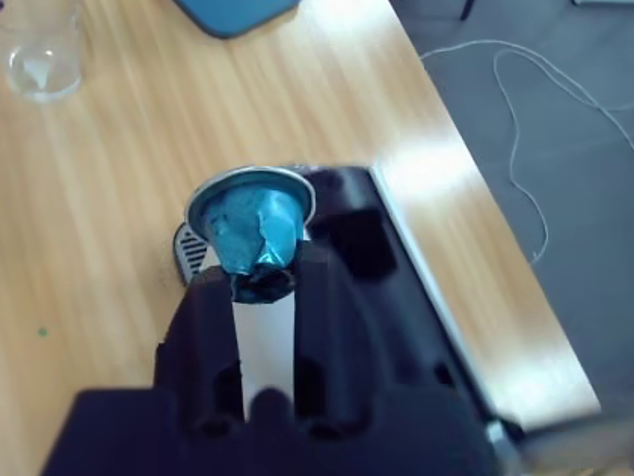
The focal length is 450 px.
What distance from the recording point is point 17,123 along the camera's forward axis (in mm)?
391

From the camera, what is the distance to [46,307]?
0.337 metres

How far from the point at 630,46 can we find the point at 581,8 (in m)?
0.346

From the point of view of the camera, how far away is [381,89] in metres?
0.596

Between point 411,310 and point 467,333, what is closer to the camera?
point 411,310

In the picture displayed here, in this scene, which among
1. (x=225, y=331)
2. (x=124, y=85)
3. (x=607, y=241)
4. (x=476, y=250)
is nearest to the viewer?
(x=225, y=331)

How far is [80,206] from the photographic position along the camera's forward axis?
383mm

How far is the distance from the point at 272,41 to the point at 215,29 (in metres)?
0.072

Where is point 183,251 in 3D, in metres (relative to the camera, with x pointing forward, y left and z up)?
(0.377, 0.115, -0.011)

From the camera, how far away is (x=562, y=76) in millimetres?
2320

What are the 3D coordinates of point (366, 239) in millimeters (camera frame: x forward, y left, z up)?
(214, -23, -1)

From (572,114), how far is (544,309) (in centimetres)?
199.6

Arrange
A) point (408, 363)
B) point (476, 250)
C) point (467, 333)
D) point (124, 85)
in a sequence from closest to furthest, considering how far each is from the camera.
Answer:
point (408, 363), point (124, 85), point (467, 333), point (476, 250)

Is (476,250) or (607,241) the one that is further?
(607,241)

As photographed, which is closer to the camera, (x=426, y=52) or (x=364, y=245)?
(x=364, y=245)

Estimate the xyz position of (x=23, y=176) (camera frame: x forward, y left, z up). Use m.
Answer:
(0.373, 0.256, 0.055)

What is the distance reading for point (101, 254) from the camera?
0.372m

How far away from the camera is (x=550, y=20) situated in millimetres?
2489

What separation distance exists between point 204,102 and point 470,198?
1.101 feet

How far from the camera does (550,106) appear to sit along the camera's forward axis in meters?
2.180

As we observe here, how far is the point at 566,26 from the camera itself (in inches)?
99.56

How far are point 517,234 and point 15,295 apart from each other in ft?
5.687

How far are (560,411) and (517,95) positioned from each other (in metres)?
1.898
